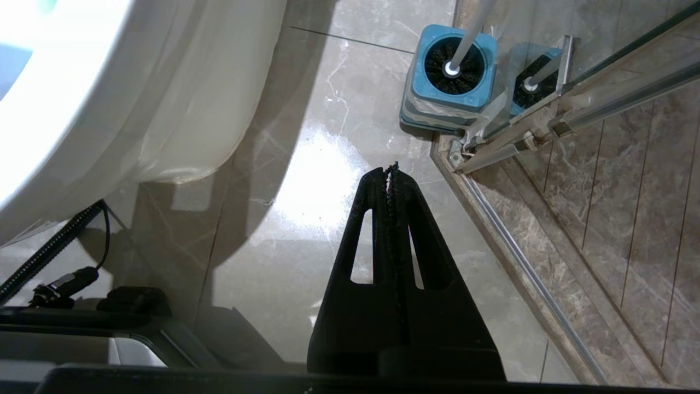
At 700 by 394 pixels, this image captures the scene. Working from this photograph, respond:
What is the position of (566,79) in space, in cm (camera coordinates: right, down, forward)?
(17.8, -9.5, 28.1)

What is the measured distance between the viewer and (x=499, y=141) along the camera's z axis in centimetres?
40.2

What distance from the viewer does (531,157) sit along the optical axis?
57.0cm

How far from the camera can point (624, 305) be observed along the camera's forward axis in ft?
1.823

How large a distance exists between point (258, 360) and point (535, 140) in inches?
20.05

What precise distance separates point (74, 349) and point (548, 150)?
67.1cm

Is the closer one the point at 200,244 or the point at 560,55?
the point at 560,55

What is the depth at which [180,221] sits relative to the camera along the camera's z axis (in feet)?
1.937

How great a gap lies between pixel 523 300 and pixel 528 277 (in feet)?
0.203

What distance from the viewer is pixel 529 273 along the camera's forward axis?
536 millimetres

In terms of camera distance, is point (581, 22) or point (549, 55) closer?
point (581, 22)

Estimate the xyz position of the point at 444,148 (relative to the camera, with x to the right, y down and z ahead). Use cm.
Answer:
(15.6, -7.7, 55.8)

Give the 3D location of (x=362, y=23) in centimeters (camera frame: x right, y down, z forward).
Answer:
(3.0, -29.8, 60.5)

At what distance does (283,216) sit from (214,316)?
0.195 m

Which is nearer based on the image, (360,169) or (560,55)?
(560,55)

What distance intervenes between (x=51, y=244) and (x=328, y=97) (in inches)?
20.33

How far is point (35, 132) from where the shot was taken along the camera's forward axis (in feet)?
0.694

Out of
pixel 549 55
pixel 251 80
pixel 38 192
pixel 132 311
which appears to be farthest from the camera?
pixel 251 80

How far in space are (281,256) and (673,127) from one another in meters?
0.686

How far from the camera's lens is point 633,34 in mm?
220

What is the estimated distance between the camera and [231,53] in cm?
43.1

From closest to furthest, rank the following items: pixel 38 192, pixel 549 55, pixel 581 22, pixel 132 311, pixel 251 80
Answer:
1. pixel 38 192
2. pixel 581 22
3. pixel 549 55
4. pixel 132 311
5. pixel 251 80

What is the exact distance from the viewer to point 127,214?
59.4cm
